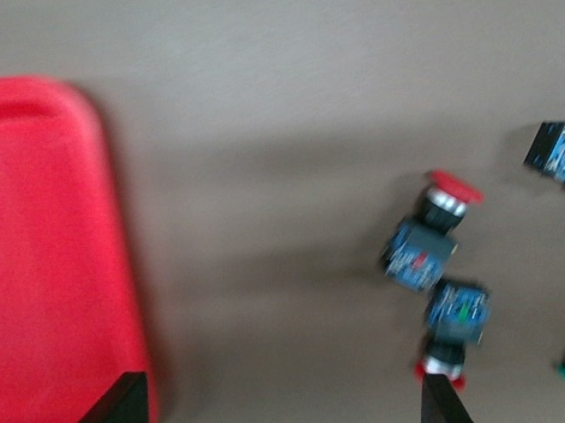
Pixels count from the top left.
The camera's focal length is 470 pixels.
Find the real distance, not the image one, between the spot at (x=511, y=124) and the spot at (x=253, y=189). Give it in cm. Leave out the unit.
19
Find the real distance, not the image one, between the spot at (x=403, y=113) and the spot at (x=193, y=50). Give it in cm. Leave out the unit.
15
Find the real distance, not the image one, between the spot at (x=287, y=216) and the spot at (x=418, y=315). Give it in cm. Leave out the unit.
13
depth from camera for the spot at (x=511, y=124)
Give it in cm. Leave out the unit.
31
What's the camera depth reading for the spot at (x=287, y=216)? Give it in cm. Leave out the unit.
33
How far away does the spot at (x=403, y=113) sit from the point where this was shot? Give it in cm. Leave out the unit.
31
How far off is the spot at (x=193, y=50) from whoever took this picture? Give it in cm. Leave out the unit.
30
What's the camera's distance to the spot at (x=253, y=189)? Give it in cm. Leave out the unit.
33
